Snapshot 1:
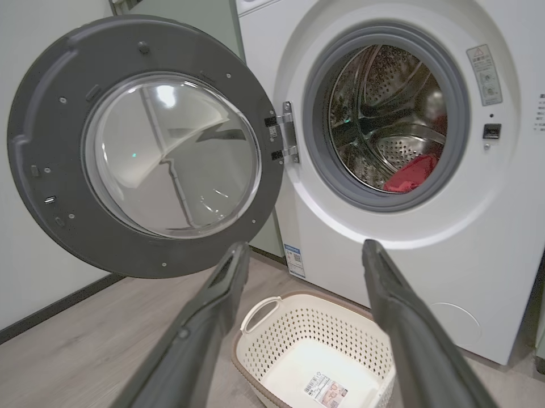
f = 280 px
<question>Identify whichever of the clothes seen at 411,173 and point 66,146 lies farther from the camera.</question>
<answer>clothes seen at 411,173</answer>
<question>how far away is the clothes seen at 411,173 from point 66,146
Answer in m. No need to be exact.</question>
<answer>0.70</answer>
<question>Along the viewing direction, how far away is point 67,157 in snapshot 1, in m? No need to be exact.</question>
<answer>0.43</answer>
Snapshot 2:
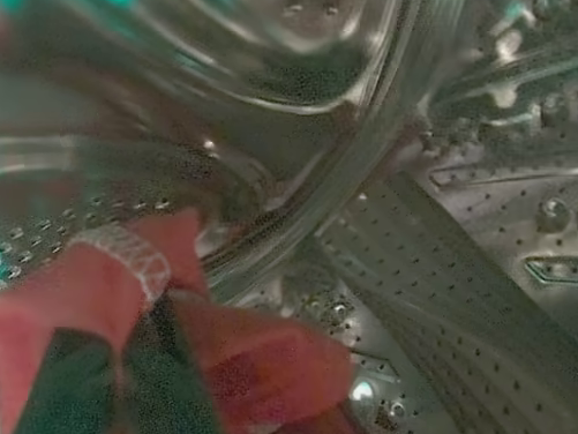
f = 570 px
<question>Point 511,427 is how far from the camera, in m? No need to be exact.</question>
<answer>0.24</answer>
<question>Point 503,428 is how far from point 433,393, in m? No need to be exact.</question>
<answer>0.03</answer>
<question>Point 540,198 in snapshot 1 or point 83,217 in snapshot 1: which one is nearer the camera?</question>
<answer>point 540,198 in snapshot 1</answer>
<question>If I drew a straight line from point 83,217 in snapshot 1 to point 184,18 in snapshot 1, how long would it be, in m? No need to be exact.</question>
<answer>0.58</answer>
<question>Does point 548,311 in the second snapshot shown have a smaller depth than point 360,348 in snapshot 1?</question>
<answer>Yes</answer>
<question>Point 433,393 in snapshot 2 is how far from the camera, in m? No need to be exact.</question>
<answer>0.26</answer>
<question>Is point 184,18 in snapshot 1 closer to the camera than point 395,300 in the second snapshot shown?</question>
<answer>No</answer>
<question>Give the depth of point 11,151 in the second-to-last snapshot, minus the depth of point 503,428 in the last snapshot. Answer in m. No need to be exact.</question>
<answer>0.17</answer>
